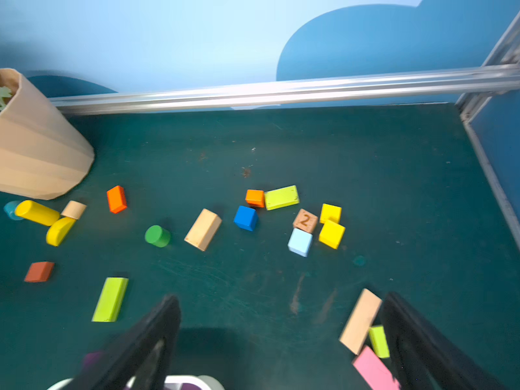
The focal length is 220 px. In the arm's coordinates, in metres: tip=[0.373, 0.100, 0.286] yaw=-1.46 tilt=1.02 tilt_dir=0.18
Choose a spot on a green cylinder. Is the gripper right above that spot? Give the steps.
Green cylinder: pixel (157, 236)
Spot straight below the gripper: (297, 325)
Offset right in the picture ≈ -0.239 m
Offset up in the picture ≈ 0.124 m
Picture right, in the arm's axes = (cos(yaw), sin(yaw)) = (cos(-1.46), sin(-1.46)) = (0.111, -0.994)
Picture up, in the arm's axes = (-sin(yaw), cos(yaw)) = (0.994, 0.111)
Move = offset right × picture right + offset up × picture up = -0.239 × (0.111, -0.994) + 0.124 × (0.994, 0.111) = (0.097, 0.251) m
New position = tip + move = (0.373, 0.100) + (0.097, 0.251) = (0.470, 0.351) m
Distance to move = √(0.097² + 0.251²) = 0.269 m
Lined up (within 0.02 m)? 0.269 ≥ 0.02, so no
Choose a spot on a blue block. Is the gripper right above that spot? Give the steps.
Blue block: pixel (246, 217)
Spot straight below the gripper: (297, 325)
Offset right in the picture ≈ -0.080 m
Offset up in the picture ≈ 0.151 m
Picture right, in the arm's axes = (cos(yaw), sin(yaw)) = (cos(-1.46), sin(-1.46)) = (0.111, -0.994)
Picture up, in the arm's axes = (-sin(yaw), cos(yaw)) = (0.994, 0.111)
Move = offset right × picture right + offset up × picture up = -0.080 × (0.111, -0.994) + 0.151 × (0.994, 0.111) = (0.141, 0.096) m
New position = tip + move = (0.373, 0.100) + (0.141, 0.096) = (0.514, 0.196) m
Distance to move = √(0.141² + 0.096²) = 0.171 m
Lined up (within 0.02 m)? 0.171 ≥ 0.02, so no
